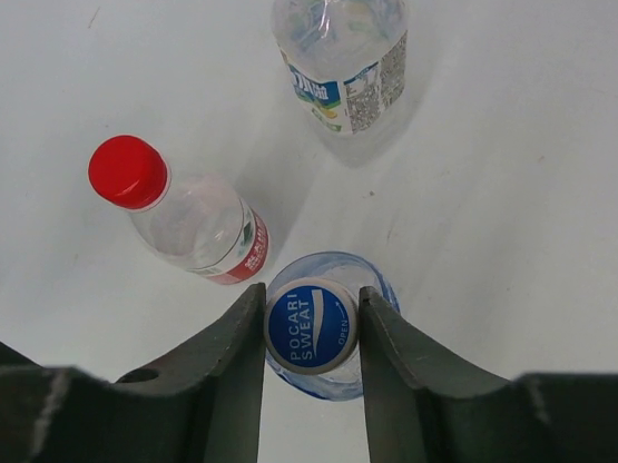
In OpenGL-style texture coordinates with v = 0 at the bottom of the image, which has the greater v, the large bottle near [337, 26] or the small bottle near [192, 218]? the large bottle
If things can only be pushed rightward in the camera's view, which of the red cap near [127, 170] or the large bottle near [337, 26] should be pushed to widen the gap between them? the large bottle
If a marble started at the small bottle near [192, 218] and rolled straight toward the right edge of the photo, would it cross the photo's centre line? yes
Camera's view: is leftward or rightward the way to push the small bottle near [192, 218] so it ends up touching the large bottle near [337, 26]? rightward
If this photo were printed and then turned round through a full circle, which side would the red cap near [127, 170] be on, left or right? left
